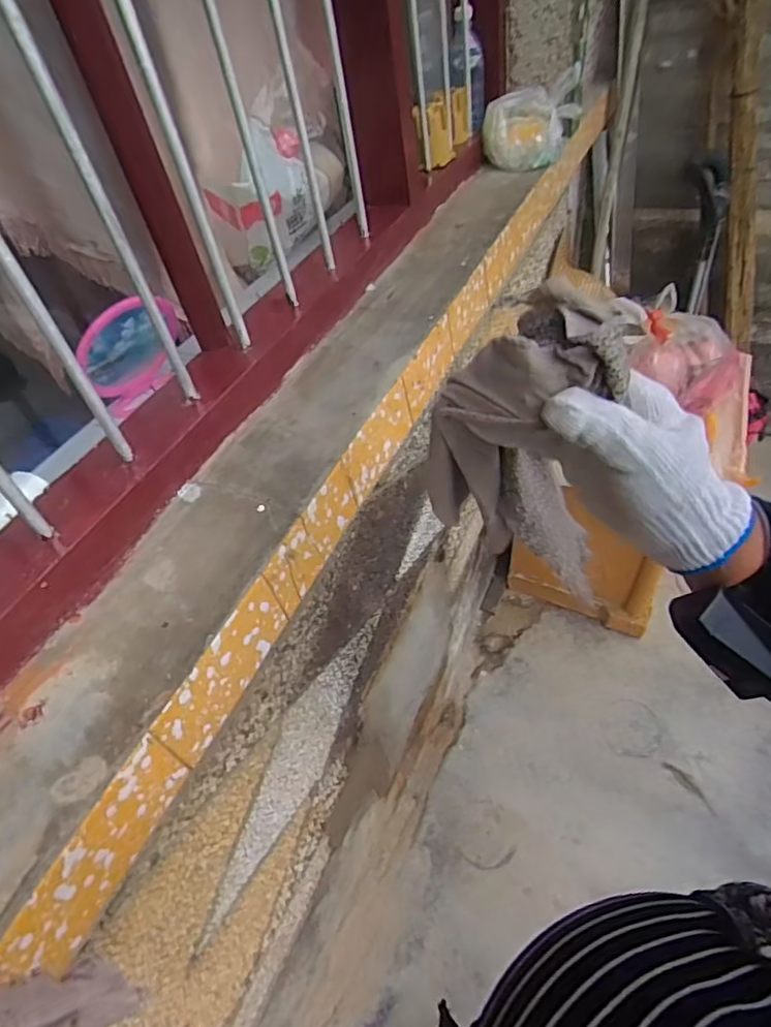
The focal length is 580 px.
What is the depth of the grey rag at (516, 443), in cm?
44.6
